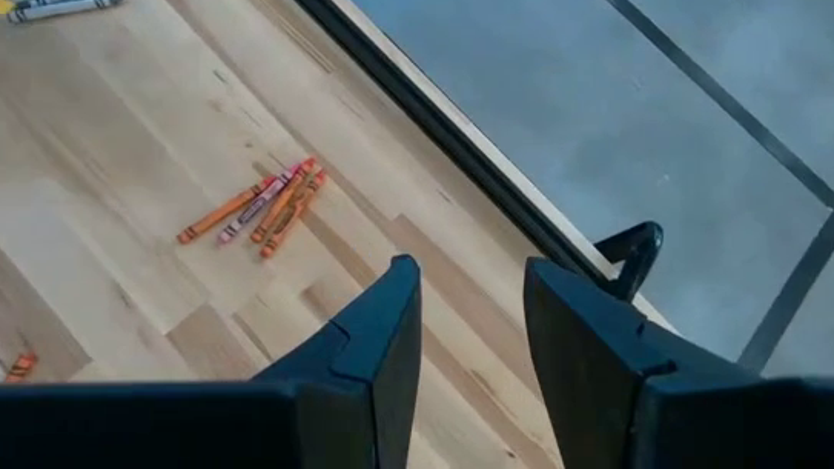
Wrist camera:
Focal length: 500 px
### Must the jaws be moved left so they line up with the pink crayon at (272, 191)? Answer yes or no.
yes

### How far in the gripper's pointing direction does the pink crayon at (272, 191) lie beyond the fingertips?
300 mm

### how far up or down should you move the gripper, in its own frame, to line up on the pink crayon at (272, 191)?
92 mm down

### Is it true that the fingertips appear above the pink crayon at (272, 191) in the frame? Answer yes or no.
no

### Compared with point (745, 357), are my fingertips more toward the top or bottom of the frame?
top

